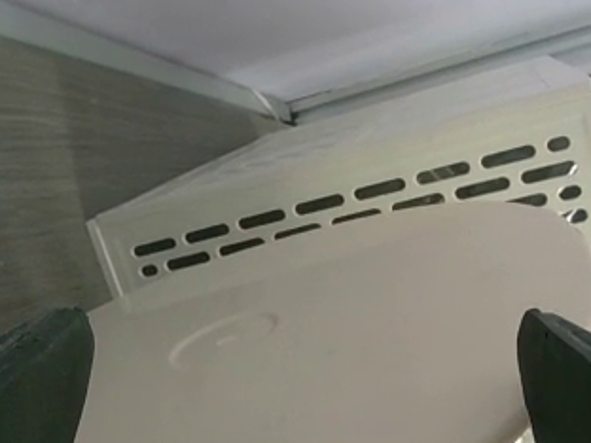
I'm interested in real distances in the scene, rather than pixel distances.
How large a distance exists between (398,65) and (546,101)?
1.617 feet

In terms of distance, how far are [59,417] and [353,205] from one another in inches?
10.27

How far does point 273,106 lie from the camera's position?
81.4 cm

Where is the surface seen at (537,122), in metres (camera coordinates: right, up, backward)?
(0.113, 0.047, -0.346)

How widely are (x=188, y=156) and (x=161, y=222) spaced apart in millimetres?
163

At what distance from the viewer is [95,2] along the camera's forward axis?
46.3cm

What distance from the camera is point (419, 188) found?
368 millimetres

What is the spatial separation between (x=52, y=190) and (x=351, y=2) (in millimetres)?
292

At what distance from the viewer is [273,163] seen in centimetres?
40.6

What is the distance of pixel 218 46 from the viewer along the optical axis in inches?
23.82

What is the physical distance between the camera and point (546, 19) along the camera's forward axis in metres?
0.773

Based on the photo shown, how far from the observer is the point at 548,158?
0.349 metres

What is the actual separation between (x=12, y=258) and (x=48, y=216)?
0.039m

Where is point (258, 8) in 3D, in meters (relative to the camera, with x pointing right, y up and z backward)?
(-0.027, 0.155, -0.542)

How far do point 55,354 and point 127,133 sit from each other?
37.1 centimetres

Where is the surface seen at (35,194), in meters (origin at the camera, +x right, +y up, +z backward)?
(-0.132, 0.014, -0.380)

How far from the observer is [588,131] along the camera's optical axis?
1.121ft

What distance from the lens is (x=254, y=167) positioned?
1.397 ft

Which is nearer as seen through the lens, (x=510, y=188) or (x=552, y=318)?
(x=552, y=318)
